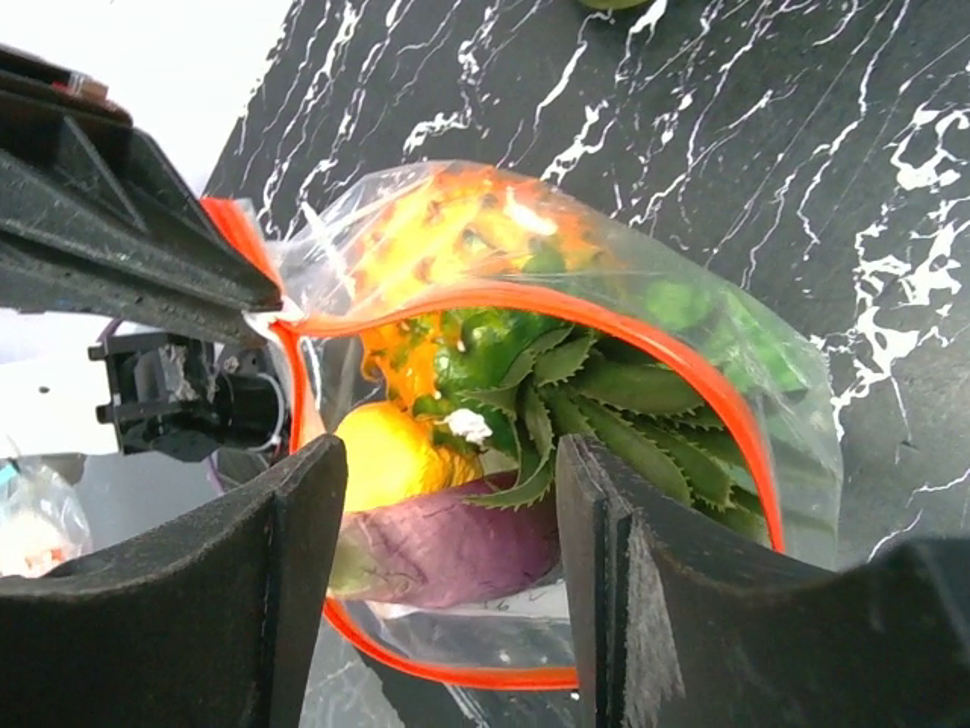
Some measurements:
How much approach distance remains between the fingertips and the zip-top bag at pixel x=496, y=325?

Approximately 5.5 centimeters.

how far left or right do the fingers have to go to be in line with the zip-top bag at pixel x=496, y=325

Maybe 1.2 centimeters right.

